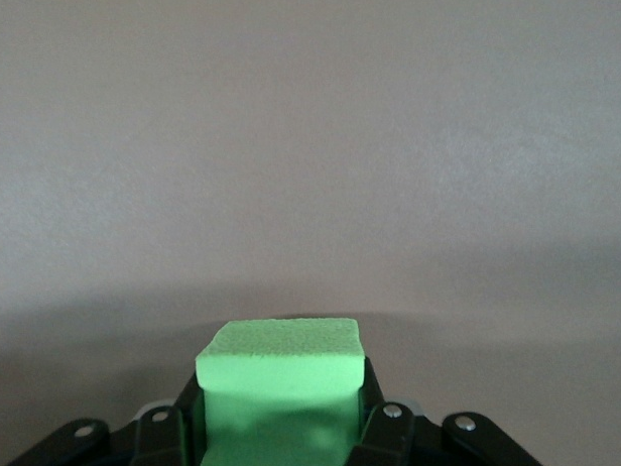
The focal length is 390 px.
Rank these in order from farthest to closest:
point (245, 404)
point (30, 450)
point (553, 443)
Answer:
point (553, 443) > point (245, 404) > point (30, 450)

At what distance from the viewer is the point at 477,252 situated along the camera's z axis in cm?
21.2

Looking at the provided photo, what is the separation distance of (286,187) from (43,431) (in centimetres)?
19.7

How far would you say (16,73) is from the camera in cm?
22.2

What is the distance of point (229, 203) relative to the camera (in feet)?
0.708

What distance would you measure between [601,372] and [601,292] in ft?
0.143

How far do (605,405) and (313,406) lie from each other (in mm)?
180

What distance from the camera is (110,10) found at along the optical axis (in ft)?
0.720

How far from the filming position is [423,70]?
0.213 meters

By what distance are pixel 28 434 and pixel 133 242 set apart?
0.414 feet

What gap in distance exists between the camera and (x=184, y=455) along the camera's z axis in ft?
0.309

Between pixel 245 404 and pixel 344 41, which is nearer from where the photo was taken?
pixel 245 404

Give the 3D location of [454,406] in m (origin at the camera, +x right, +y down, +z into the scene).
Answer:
(0.078, 0.094, 0.210)

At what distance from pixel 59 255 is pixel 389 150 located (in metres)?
0.196

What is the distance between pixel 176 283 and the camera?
8.55 inches

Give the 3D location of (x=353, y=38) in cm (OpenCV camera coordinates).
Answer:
(2.4, -10.8, 21.5)

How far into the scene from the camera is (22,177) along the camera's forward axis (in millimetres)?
222

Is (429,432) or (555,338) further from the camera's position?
(555,338)

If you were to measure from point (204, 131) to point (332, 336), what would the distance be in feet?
0.441

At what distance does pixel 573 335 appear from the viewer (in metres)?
0.209

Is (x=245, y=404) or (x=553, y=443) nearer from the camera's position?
(x=245, y=404)

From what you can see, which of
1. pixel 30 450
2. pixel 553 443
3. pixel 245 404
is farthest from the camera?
pixel 553 443

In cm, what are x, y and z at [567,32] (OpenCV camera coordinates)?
(14.0, -10.9, 21.0)
